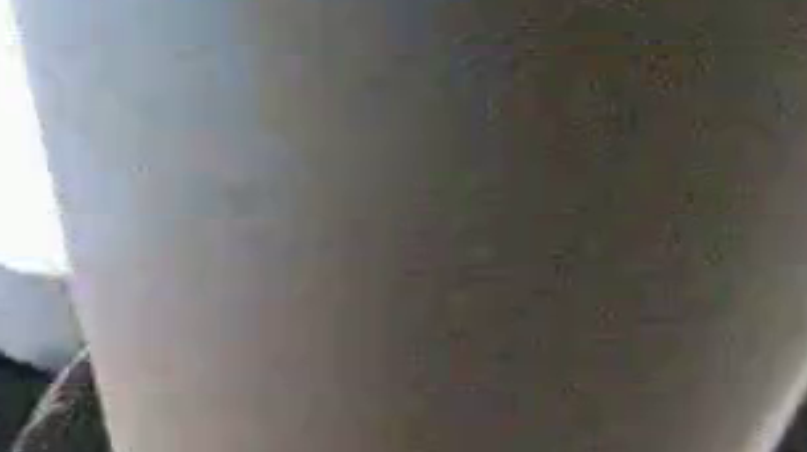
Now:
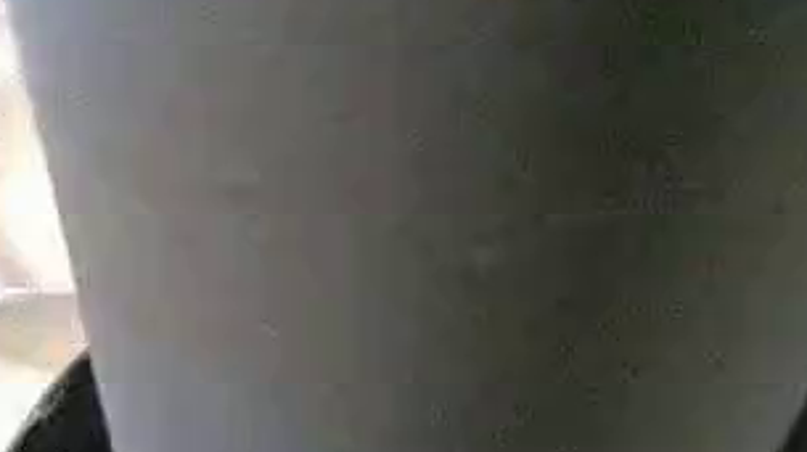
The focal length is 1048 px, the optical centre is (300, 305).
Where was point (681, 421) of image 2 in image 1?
on the gripper
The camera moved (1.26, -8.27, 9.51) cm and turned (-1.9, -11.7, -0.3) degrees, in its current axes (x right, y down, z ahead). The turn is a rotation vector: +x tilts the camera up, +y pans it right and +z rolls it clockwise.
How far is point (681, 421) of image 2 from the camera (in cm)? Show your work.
Same point in image 1: it moves with the camera, so can't triangulate
Depth by eye: about 5.5 cm
